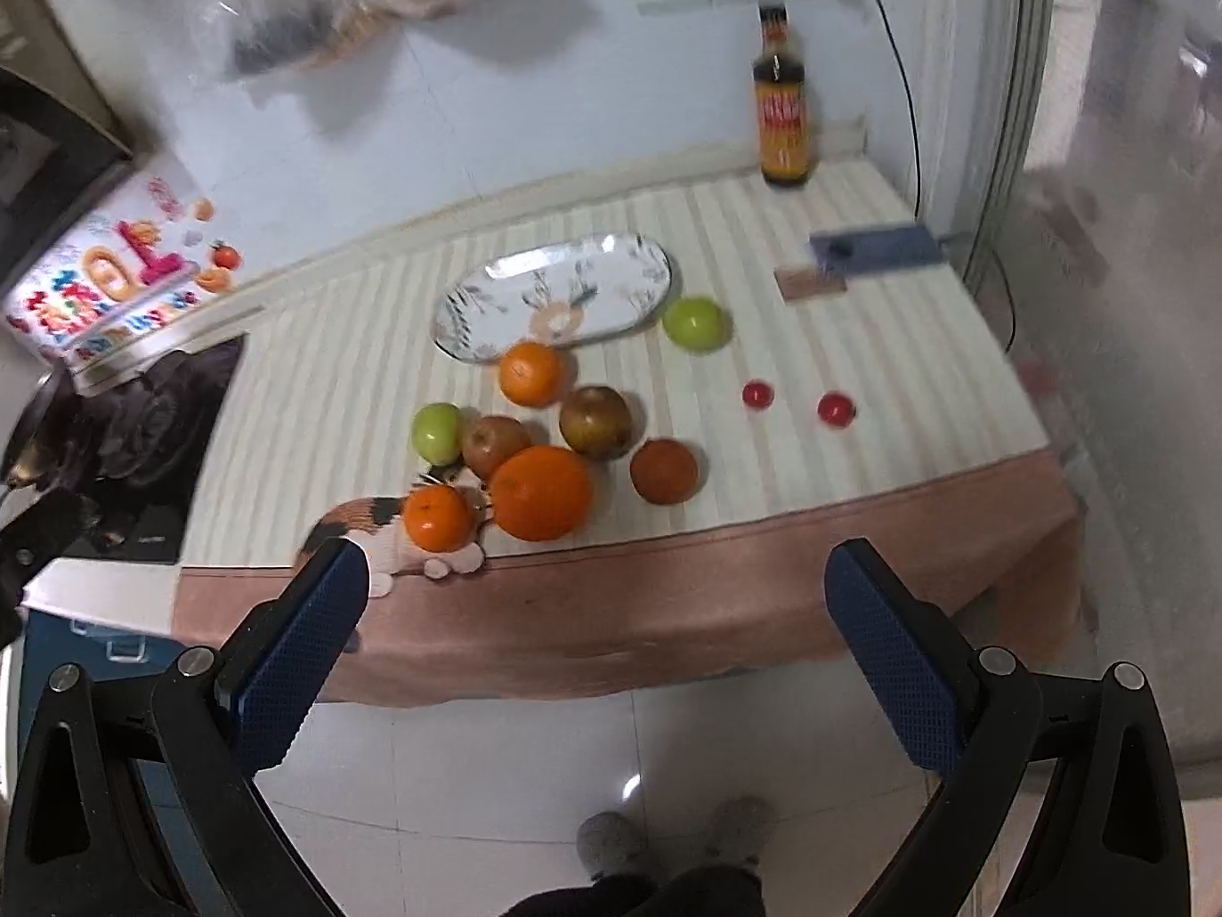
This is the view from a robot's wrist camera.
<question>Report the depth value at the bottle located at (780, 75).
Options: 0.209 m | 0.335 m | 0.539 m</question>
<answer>0.539 m</answer>
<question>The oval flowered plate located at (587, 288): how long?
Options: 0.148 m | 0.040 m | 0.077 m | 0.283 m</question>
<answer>0.283 m</answer>
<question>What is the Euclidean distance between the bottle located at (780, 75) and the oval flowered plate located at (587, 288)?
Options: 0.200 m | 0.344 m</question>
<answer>0.344 m</answer>
